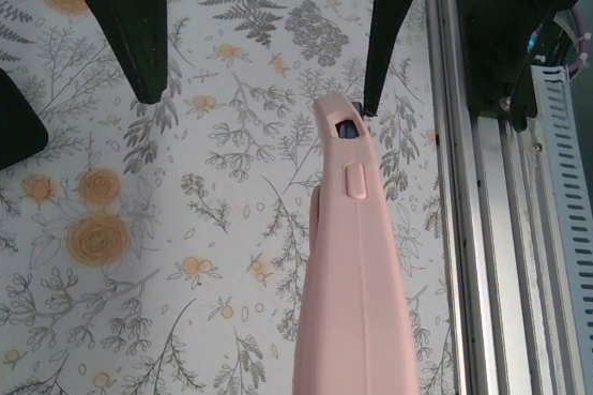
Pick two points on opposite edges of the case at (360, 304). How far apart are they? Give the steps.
Actual size ≈ 1.5 cm
Edges: (301, 304), (407, 304)
Apparent size = 407 - 301 = 106 px
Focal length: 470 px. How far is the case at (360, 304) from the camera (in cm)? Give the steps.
Distance = focal length · actual size / apparent size = 470 · 1.5 / 106 = 6.7 cm
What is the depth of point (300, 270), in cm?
35.2
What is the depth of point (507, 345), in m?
0.373
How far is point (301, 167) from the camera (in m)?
0.379
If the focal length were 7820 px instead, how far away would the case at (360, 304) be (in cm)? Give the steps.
Distance = focal length · actual size / apparent size = 7820 · 1.5 / 106 = 110.7 cm
